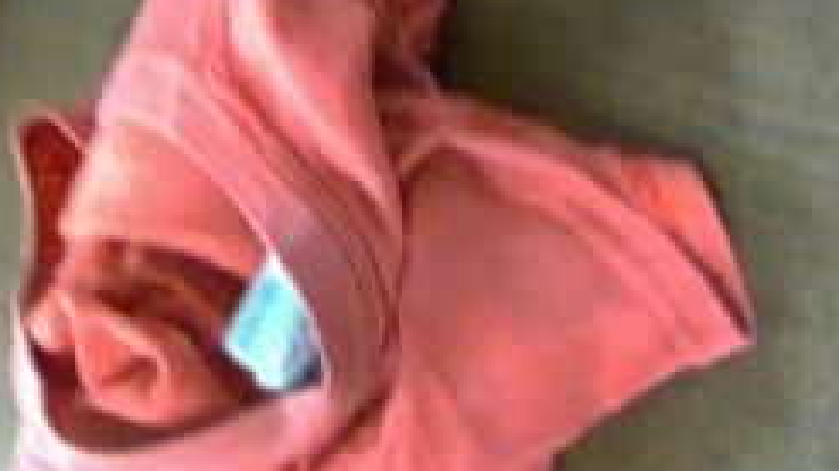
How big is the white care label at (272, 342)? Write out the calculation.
Real size ~ 2.9 cm
Opposite edges: (246, 291), (295, 388)
Apparent size = sqrt((295 - 246)**2 + (388 - 291)**2) = 109 px
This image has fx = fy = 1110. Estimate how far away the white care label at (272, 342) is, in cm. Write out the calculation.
Depth = focal length * real size / apparent size = 1110 * 2.9 / 109 = 29.5 cm
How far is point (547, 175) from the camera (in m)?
0.270
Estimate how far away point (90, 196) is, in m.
0.346
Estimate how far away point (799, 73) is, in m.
0.253
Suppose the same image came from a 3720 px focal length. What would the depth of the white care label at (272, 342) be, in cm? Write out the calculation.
Depth = focal length * real size / apparent size = 3720 * 2.9 / 109 = 99.0 cm
